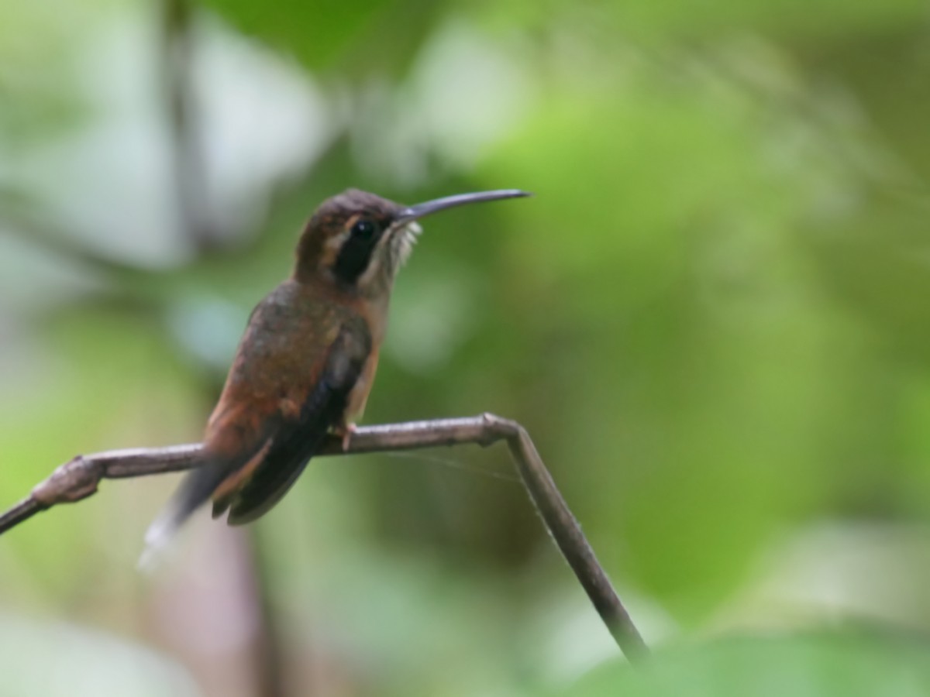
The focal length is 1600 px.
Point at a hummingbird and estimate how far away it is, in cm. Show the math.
Location: (305, 358)
Endpoints: (143, 562), (400, 205)
Size in the image = sqrt((400 - 143)**2 + (562 - 205)**2) = 440 px
Actual size ~ 7.6 cm
Distance = focal length * actual size / size in the image = 1600 * 7.6 / 440 = 27.6 cm
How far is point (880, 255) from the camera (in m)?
0.321
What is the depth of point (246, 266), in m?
0.361
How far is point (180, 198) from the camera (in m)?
0.374
